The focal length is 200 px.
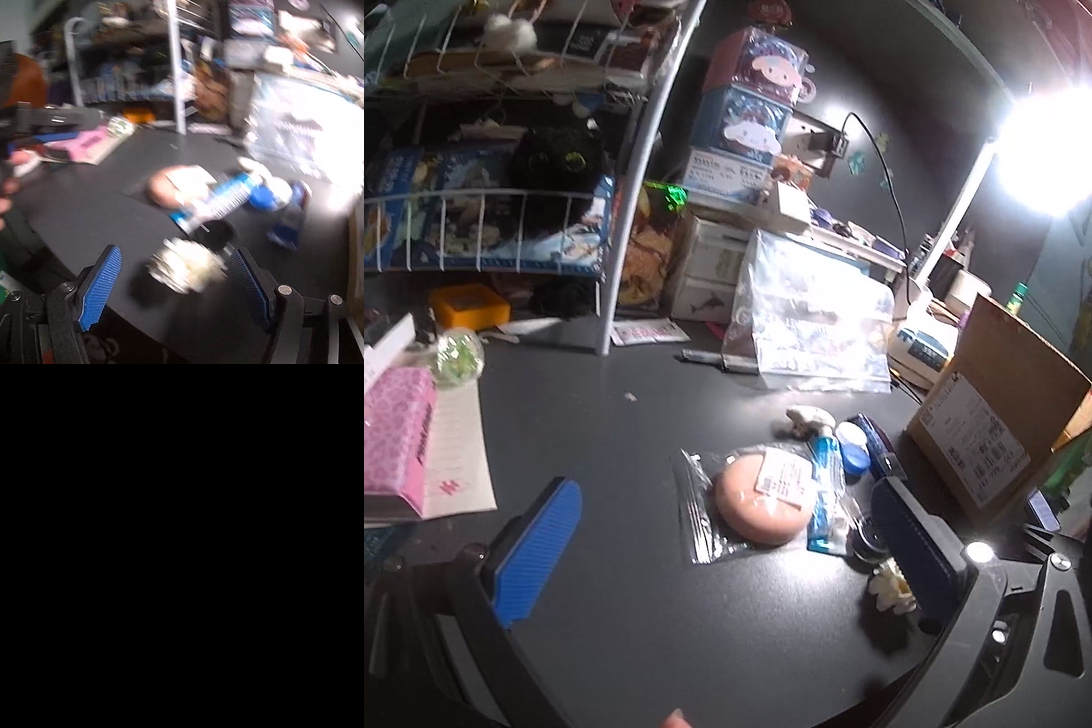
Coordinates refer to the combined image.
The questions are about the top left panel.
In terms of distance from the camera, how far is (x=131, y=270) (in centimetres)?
15.5

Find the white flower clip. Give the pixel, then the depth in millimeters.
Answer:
[190,269], 127 millimeters

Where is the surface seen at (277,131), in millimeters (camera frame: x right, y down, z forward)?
(159, -86, 291)

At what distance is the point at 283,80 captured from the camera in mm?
285

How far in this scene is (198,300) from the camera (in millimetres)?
131

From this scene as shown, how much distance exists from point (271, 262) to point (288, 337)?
123mm

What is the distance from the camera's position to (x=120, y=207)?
22.3 cm

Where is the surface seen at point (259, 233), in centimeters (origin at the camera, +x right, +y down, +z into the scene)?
(7.9, 5.1, 18.3)

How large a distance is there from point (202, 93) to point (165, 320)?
43.7cm

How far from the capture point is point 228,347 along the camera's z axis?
0.098m

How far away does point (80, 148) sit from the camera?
1.088 ft

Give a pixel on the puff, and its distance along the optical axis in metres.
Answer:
(168, 185), 0.219 metres

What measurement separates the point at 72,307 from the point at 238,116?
0.431 metres

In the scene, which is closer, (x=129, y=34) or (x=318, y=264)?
(x=318, y=264)

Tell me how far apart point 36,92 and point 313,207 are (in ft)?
1.663

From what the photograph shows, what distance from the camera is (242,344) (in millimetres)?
98

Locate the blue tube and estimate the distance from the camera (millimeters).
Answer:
(219, 198), 206 millimeters

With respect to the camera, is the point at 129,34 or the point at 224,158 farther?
the point at 129,34

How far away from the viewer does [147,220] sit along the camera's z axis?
0.204 metres

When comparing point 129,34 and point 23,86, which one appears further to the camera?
point 129,34
